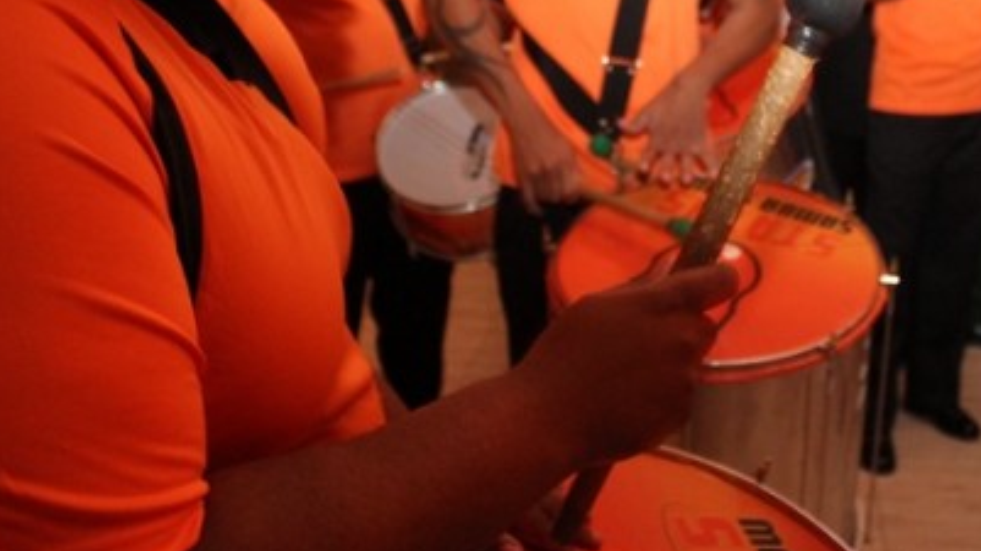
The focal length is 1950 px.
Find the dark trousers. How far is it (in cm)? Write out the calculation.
Position in the image: (925, 251)
Edge pixels: (886, 432), (938, 118)
Size in pixels = sqrt((938 - 886)^2 + (432 - 118)^2) = 318 px
Physical size ≈ 68.7 cm
Distance from the camera = focal length * physical size / size in pixels = 1950 * 68.7 / 318 = 421.3 cm
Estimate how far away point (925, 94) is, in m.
4.12
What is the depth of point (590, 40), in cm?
331.5
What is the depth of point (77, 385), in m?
1.62
